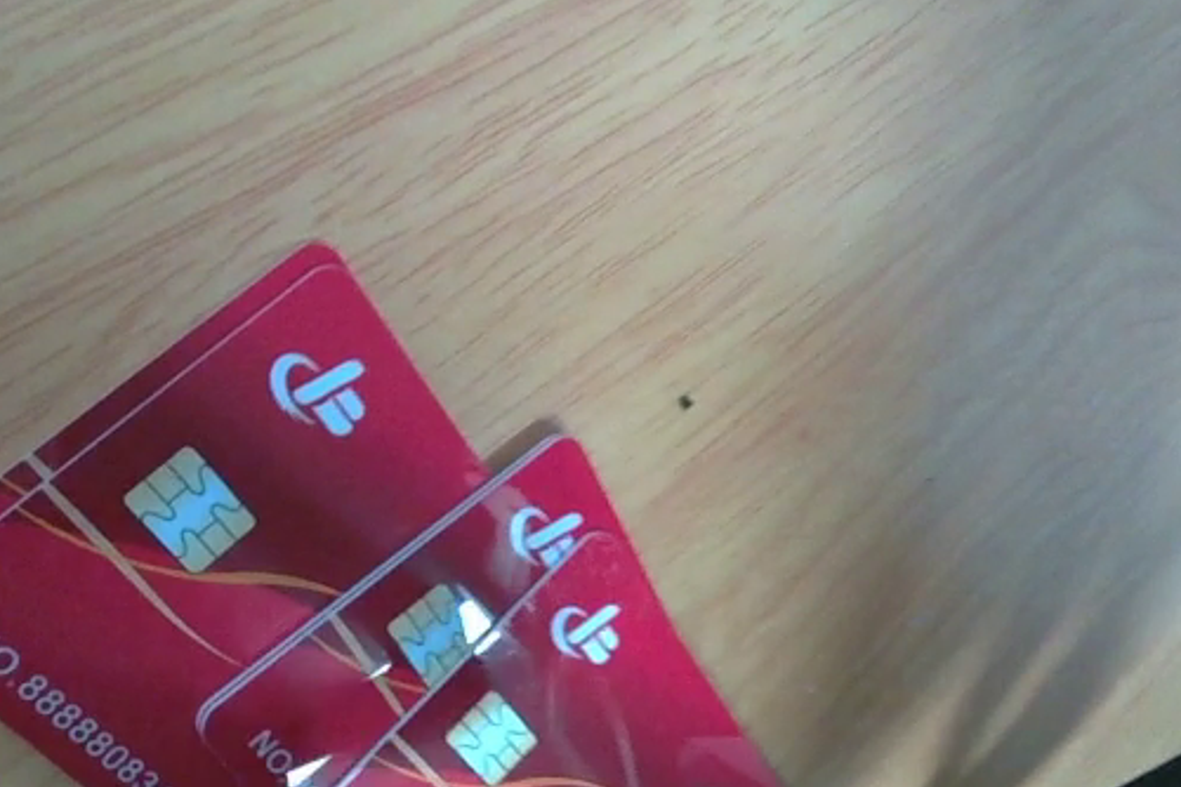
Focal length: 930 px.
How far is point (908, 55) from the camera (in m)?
0.127
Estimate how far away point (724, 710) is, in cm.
13.7
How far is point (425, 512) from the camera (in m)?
0.105
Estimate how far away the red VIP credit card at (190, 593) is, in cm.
9.4
